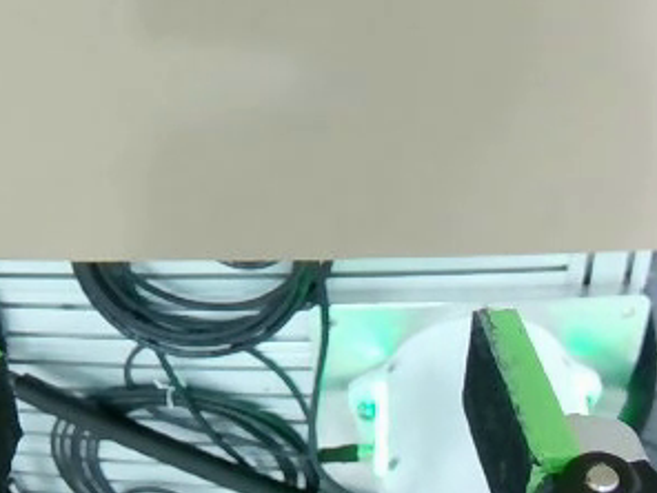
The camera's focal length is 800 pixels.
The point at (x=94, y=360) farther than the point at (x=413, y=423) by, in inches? 3.7 in, approximately.
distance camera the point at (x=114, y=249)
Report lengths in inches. It's roughly 14.4 in from the lens.
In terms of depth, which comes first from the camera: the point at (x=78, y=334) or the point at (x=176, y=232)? Looks like the point at (x=176, y=232).
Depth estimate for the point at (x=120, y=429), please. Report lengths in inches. 24.4 in or so.
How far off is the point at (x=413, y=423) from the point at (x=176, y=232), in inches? About 9.4 in, straight-line.
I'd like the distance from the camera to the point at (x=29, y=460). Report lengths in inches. I'd say 27.7 in.
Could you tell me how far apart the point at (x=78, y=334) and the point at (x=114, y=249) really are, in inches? roughly 10.3 in
